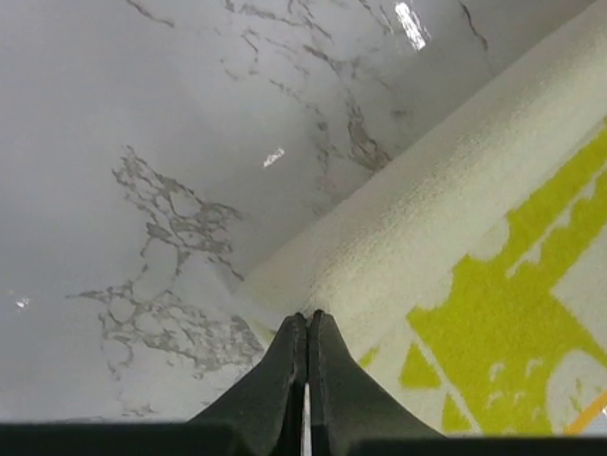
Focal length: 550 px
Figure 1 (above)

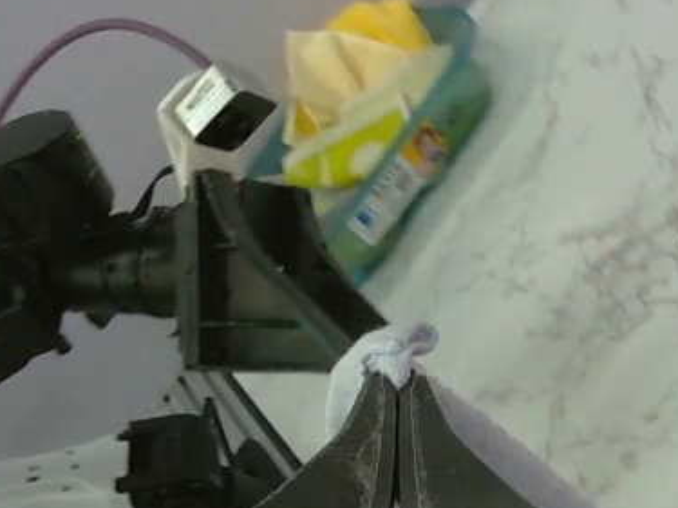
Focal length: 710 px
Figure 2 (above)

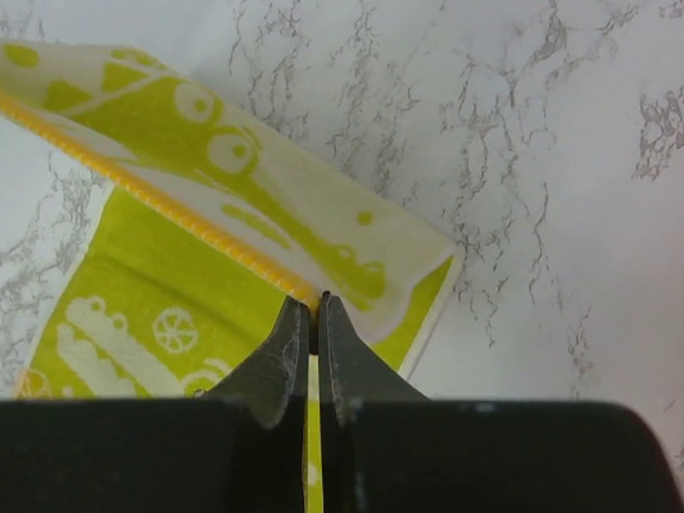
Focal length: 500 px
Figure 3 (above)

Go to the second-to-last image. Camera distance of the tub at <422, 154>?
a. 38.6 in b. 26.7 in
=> b. 26.7 in
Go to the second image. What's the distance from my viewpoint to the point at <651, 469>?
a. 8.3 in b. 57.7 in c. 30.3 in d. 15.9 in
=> d. 15.9 in
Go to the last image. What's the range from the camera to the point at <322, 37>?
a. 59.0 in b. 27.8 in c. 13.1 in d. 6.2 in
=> c. 13.1 in
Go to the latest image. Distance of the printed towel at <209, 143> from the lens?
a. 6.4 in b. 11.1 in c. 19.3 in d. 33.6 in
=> b. 11.1 in
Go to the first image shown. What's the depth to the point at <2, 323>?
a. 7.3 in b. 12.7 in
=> a. 7.3 in
